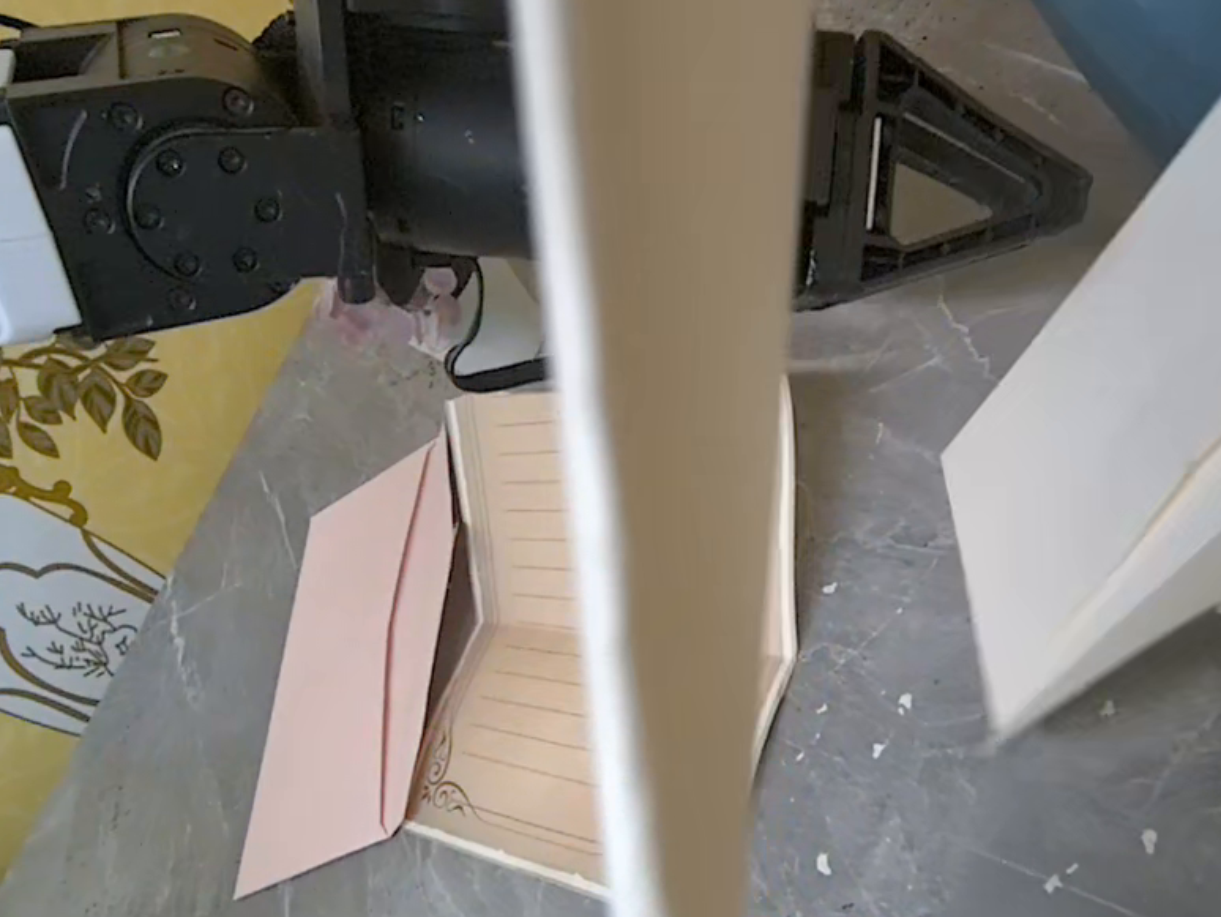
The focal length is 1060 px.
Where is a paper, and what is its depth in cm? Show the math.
Location: (350, 692)
Opposite edges: (318, 865), (400, 460)
Span in the image = √((400 - 318)² + (865 - 460)²) = 413 px
Actual span ≈ 21.0 cm
Depth = focal length × actual span / span in the image = 1060 × 21.0 / 413 = 53.9 cm
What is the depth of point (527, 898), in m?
0.40
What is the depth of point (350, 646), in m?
0.55
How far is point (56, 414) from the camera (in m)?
0.73
